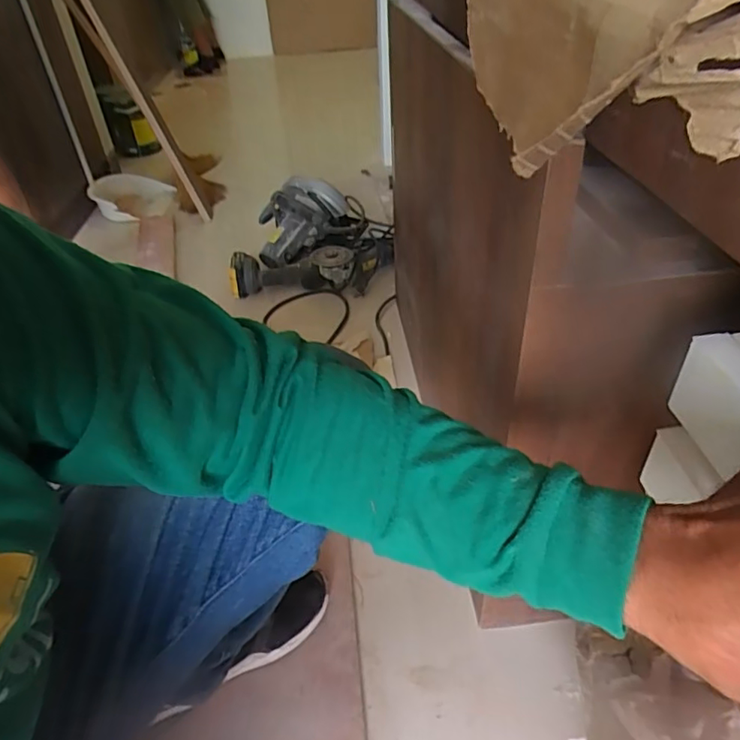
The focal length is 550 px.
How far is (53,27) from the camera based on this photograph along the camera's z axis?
5.392ft

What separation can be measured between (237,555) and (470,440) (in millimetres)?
213

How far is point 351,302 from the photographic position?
1.325 m

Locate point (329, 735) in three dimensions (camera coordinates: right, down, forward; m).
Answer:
(-0.045, 0.402, 0.609)

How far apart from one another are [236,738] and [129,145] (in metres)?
2.166

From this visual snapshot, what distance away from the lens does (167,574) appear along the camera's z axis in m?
0.398

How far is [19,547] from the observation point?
0.245m

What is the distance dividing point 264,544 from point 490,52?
1.137ft

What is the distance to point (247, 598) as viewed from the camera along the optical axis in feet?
1.421

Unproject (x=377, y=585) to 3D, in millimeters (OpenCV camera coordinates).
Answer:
(11, 293, 754)

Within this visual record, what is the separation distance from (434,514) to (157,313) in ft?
0.569

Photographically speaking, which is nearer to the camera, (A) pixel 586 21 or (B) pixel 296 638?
(A) pixel 586 21

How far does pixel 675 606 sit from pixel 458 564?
97 millimetres

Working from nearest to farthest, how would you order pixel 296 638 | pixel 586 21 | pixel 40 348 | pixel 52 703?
pixel 586 21 → pixel 40 348 → pixel 52 703 → pixel 296 638

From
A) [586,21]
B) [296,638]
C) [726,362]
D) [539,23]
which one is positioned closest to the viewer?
[586,21]

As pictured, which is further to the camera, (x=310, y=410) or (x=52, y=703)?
(x=52, y=703)

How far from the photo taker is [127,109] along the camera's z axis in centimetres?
204.6

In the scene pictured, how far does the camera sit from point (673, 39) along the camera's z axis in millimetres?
121

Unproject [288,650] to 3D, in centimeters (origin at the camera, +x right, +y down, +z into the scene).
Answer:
(-10.0, 34.4, 67.9)

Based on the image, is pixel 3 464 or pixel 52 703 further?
pixel 52 703

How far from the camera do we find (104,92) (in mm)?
2002

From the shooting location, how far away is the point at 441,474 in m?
0.283

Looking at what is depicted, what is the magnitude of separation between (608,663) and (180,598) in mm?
327
